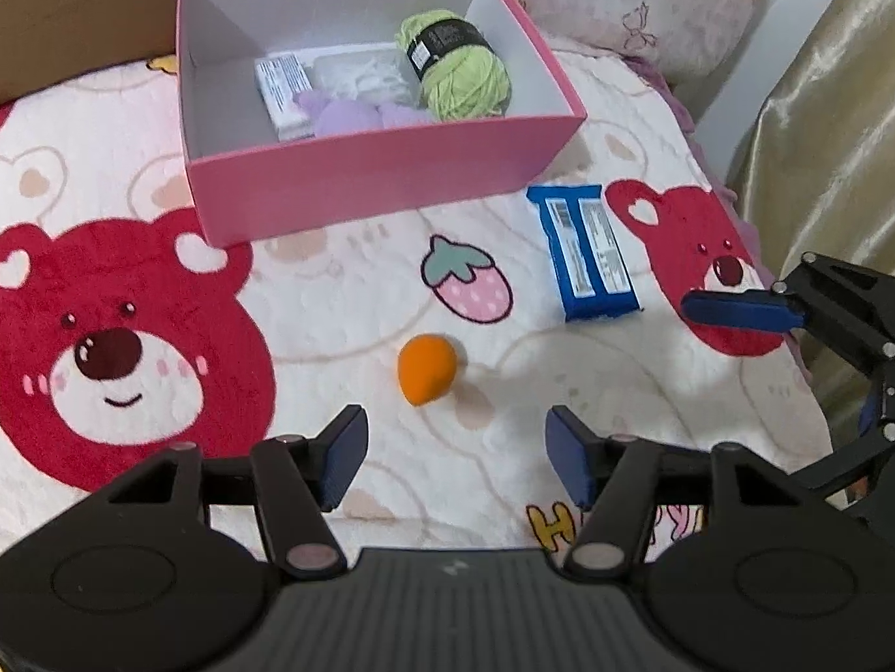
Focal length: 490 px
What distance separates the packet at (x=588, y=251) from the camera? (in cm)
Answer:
42.1 centimetres
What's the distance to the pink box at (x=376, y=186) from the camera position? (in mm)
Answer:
341 millimetres
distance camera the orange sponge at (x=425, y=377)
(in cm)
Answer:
31.9 centimetres
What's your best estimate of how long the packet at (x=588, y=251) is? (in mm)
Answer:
125 millimetres
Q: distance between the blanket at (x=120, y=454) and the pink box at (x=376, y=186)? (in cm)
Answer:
26.1 centimetres
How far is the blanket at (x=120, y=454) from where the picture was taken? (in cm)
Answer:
25.6 centimetres
